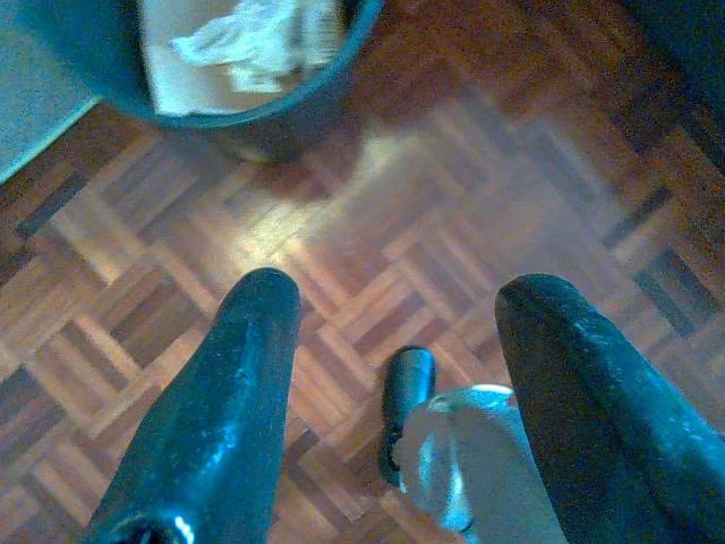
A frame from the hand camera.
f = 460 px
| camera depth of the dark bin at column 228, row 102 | 51.9 cm |
